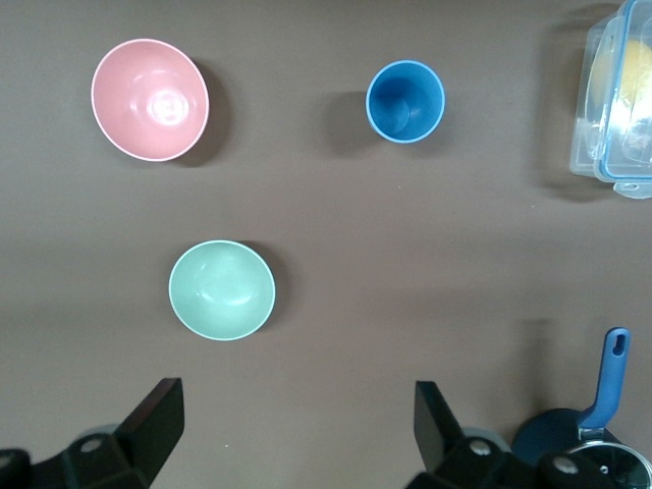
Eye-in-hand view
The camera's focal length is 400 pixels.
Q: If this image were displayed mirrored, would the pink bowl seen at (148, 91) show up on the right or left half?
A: Right
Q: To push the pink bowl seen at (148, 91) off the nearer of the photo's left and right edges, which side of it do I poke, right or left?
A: Right
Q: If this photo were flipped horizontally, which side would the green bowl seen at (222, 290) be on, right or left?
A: Right
